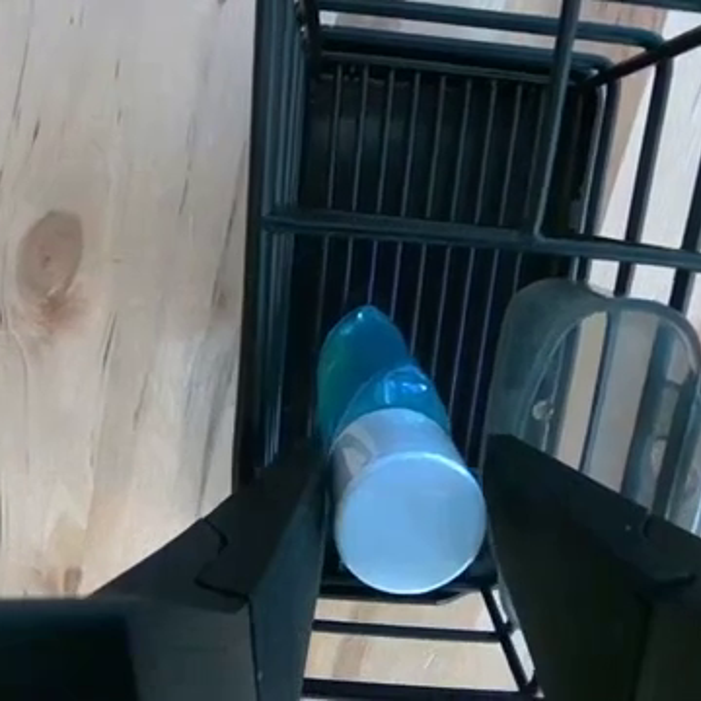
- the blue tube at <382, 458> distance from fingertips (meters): 0.024
